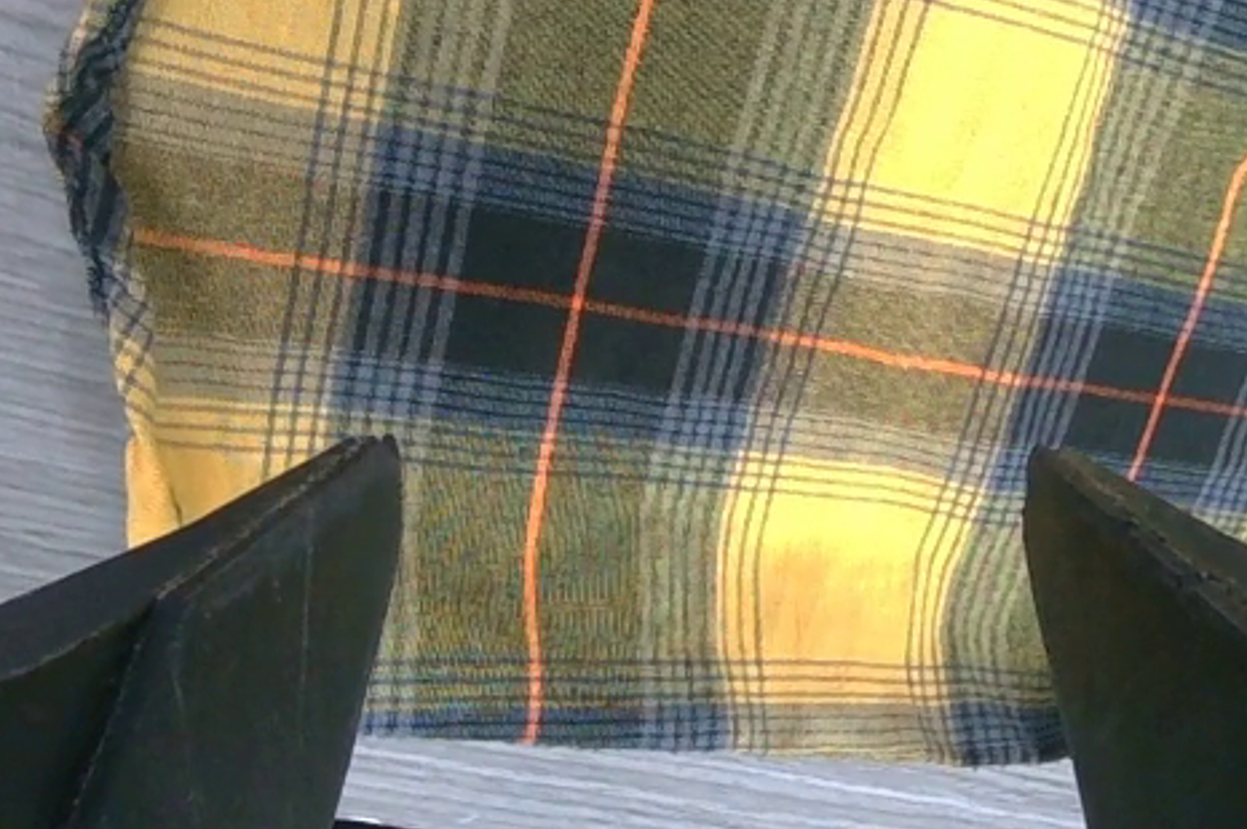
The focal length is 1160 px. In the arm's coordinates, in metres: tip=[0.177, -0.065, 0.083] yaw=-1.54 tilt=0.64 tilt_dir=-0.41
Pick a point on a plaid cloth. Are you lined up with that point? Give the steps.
Plaid cloth: pixel (788, 94)
Where the gripper would land if lowered straight down: (597, 320)
Error right in the image ≈ 0.035 m
Error up in the image ≈ 0.040 m
Image right, in the arm's axes = (cos(yaw), sin(yaw)) = (cos(-1.54), sin(-1.54)) = (0.031, -1.000)
Image up, in the arm's axes = (-sin(yaw), cos(yaw)) = (1.000, 0.031)
Move = error right × image right + error up × image up = 0.035 × (0.031, -1.000) + 0.040 × (1.000, 0.031) = (0.041, -0.034) m
Goal = tip + move = (0.177, -0.065) + (0.041, -0.034) = (0.218, -0.099) m
Distance to move = √(0.041² + (-0.034)²) = 0.053 m
Lined up (within 0.02 m)? 0.053 ≥ 0.02, so no
